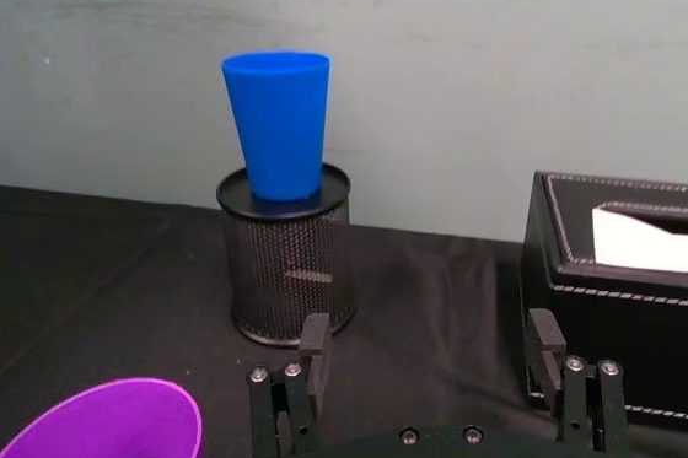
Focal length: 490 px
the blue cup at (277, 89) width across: 51 millimeters.
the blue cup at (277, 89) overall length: 95 millimeters.
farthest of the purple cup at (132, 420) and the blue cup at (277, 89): The blue cup.
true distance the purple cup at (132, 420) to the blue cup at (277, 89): 165 millimeters.
